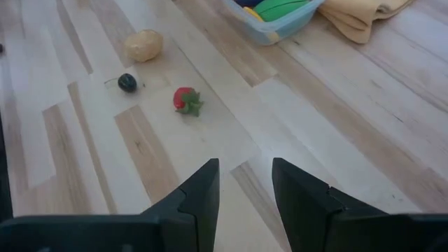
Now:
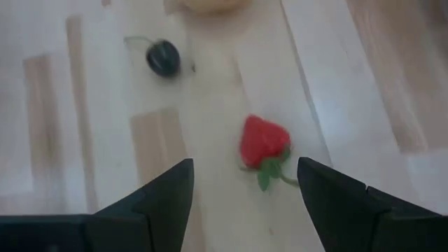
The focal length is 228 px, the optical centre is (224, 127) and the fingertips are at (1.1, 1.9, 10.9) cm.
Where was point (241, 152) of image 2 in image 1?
[174, 101]
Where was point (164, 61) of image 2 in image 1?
[128, 83]
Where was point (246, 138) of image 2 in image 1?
[174, 94]
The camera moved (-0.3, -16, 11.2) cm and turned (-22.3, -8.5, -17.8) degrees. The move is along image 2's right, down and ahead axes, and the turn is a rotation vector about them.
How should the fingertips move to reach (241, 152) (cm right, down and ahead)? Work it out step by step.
In image 1: (174, 101)
Lens distortion: small
With the camera's turn undone = (174, 101) rotated by (22.3, 8.5, 17.8) degrees = (230, -7)
Parallax in y = -7 - 152 = -159 px
Pixels from centre = -7 - 127 = -134 px
Depth = (focal length * move down - pixels from centre * move ahead) / parallax = (228 * (-16) - (-134) * 11.2) / (-159) = (-3648 - (-1500.8)) / (-159) = -2147.2 / (-159) = 13.5 cm
Right of the camera = (x - centre x) * depth / focal length = (241 - 224) * 13.5 / 228 = 1.0 cm
Down from the camera = (y - centre y) * depth / focal length = (152 - 127) * 13.5 / 228 = 1.5 cm
From the fingertips = (right, down, depth) - fingertips = (1.0, 1.5, 13.5) - (1.1, 1.9, 10.9) = (-0.1, -0.4, 2.6) cm
If I closed now, would that point be between the fingertips? no
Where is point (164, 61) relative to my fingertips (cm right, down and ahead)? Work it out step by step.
In image 1: (128, 83)
Lens distortion: small
With the camera's turn undone = (128, 83) rotated by (22.3, 8.5, 17.8) degrees = (186, -44)
Parallax in y = -44 - 61 = -105 px
Pixels from centre = -44 - 127 = -171 px
Depth = (focal length * move down - pixels from centre * move ahead) / parallax = (228 * (-16) - (-171) * 11.2) / (-105) = (-3648 - (-1915.2)) / (-105) = -1732.8 / (-105) = 16.5 cm
Right of the camera = (x - centre x) * depth / focal length = (164 - 224) * 16.5 / 228 = -4.3 cm
Down from the camera = (y - centre y) * depth / focal length = (61 - 127) * 16.5 / 228 = -4.8 cm
From the fingertips = (right, down, depth) - fingertips = (-4.3, -4.8, 16.5) - (1.1, 1.9, 10.9) = (-5.4, -6.7, 5.6) cm
If I closed now, would that point be between the fingertips? no
